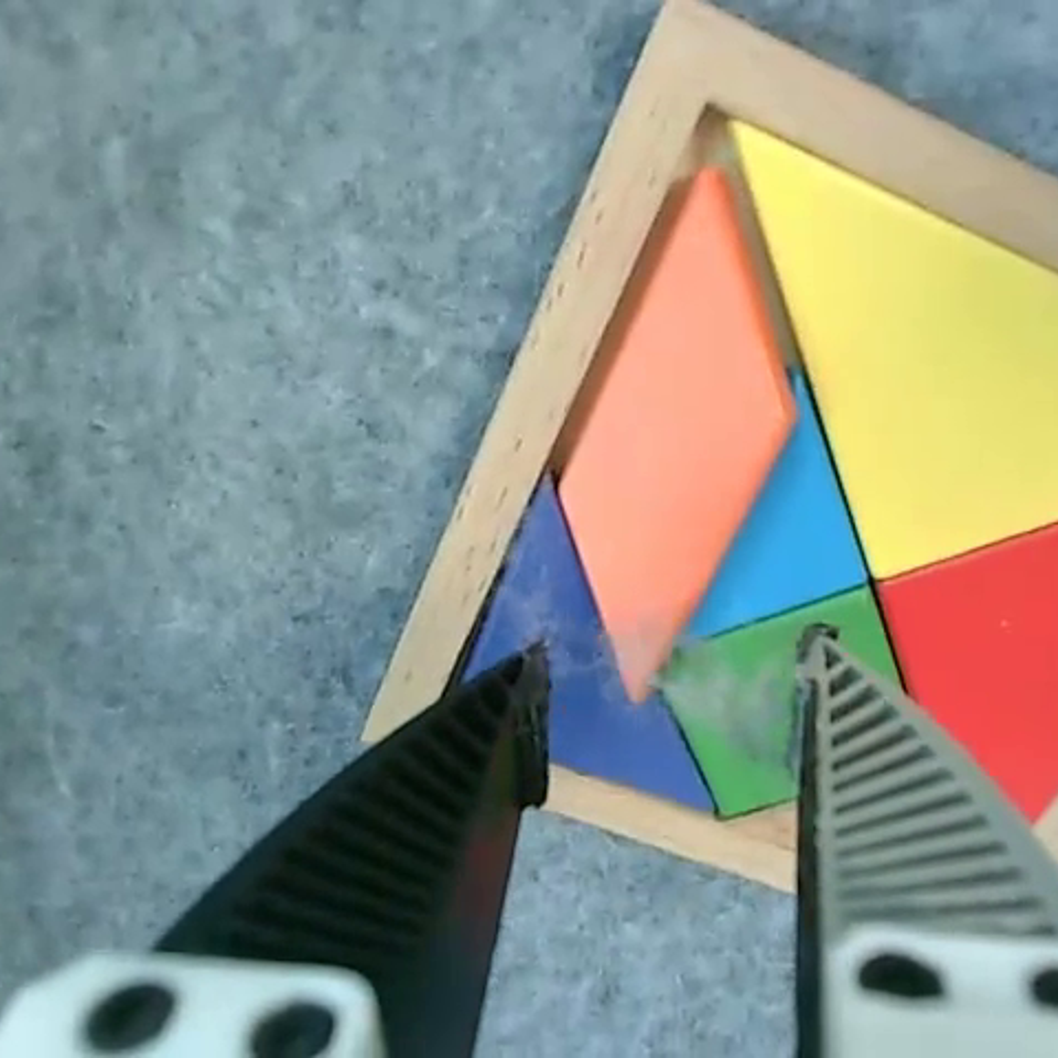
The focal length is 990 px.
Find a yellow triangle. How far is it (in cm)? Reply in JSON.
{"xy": [1001, 402], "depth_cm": 13.7}
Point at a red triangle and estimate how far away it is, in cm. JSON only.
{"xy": [1030, 638], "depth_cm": 15.3}
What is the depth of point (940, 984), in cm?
7.4
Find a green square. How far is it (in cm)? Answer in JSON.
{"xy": [726, 684], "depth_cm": 15.9}
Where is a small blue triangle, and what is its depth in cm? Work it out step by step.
Location: (794, 552)
Opposite edges: (751, 508), (860, 551)
Apparent size = sqrt((860 - 751)^2 + (551 - 508)^2) = 117 px
True size ≈ 1.8 cm
Distance from the camera = focal length * true size / apparent size = 990 * 1.8 / 117 = 15.2 cm
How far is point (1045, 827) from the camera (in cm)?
17.0
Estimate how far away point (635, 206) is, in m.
0.128
